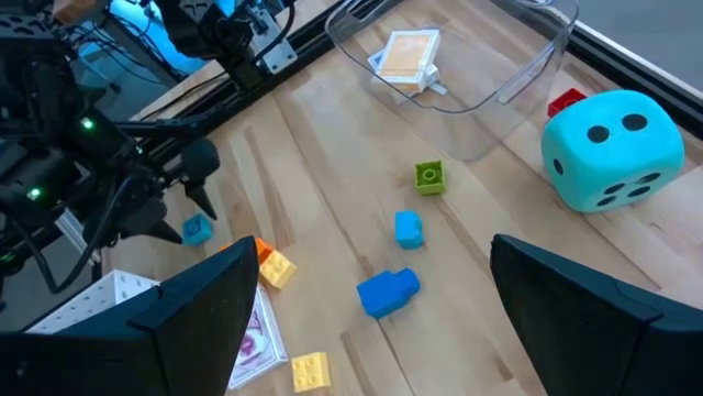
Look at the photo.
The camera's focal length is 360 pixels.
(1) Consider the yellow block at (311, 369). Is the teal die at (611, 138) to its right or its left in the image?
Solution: right
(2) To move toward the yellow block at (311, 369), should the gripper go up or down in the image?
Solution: down
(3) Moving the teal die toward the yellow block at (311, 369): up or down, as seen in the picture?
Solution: down
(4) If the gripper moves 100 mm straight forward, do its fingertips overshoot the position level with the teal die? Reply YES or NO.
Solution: NO
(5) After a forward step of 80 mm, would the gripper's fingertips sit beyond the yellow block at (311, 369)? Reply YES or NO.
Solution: NO
